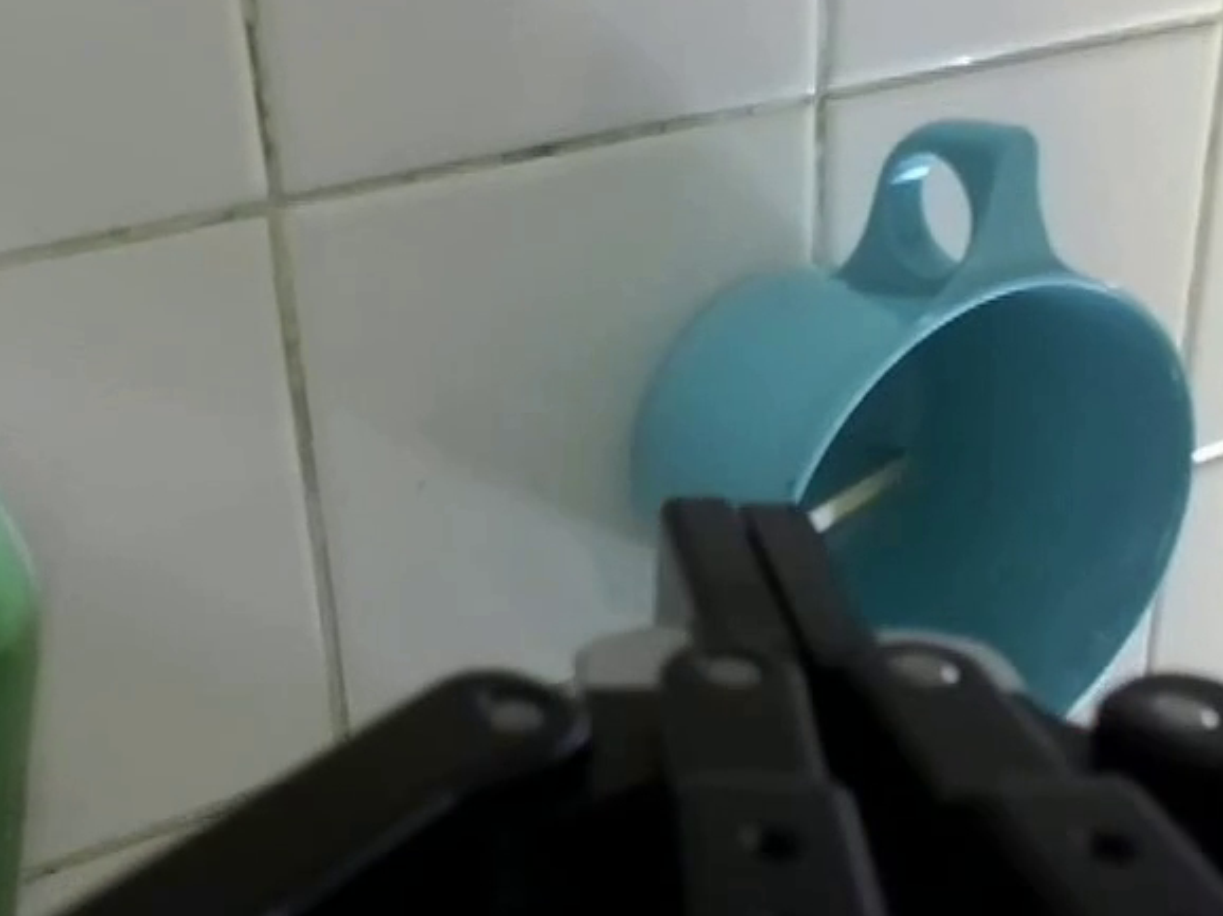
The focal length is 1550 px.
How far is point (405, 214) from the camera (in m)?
0.266
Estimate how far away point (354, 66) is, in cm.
25.3
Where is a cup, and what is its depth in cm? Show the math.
Position in the image: (728, 377)
Edge pixels: (732, 285), (1189, 486)
Apparent size = sqrt((1189 - 732)^2 + (486 - 285)^2) = 499 px
Real size: about 9.0 cm
Distance = focal length * real size / apparent size = 1550 * 9.0 / 499 = 28.0 cm
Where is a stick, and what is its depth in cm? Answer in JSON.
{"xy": [858, 491], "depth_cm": 32.4}
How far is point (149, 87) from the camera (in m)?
0.239
